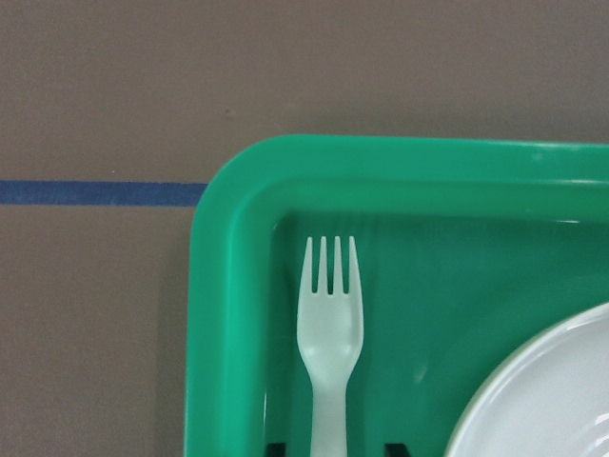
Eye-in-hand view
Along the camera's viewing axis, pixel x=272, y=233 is 6.9 inches out.
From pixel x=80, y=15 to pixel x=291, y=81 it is 3.5 inches.
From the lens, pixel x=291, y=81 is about 7.0 inches away.
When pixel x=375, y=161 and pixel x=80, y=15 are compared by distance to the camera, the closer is pixel x=375, y=161.
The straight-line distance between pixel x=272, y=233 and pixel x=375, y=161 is 2.1 inches.
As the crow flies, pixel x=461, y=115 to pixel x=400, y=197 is 1.8 inches.
